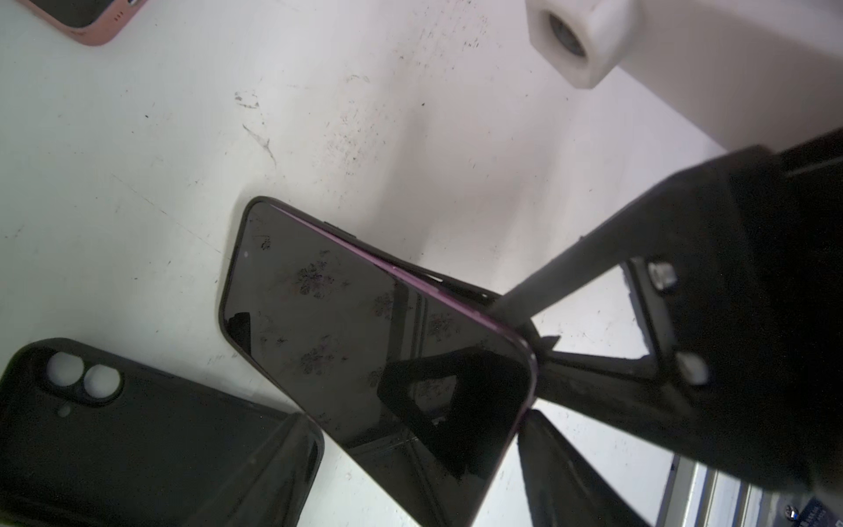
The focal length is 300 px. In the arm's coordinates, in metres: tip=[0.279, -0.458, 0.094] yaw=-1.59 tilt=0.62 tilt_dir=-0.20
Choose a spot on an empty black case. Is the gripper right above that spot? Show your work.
Empty black case: at (137, 438)
Spot straight below the gripper: (413, 418)
Error right in the picture ≈ -0.132 m
Error up in the picture ≈ -0.025 m
Picture right, in the arm's axes = (cos(yaw), sin(yaw)) = (cos(-1.59), sin(-1.59)) = (-0.019, -1.000)
Picture up, in the arm's axes = (-sin(yaw), cos(yaw)) = (1.000, -0.019)
Move = error right × picture right + error up × picture up = -0.132 × (-0.019, -1.000) + (-0.025) × (1.000, -0.019) = (-0.022, 0.132) m
New position = tip + move = (0.279, -0.458) + (-0.022, 0.132) = (0.257, -0.326) m
Distance to move = √((-0.022)² + 0.132²) = 0.134 m
Lined up (within 0.02 m)? 0.134 ≥ 0.02, so no
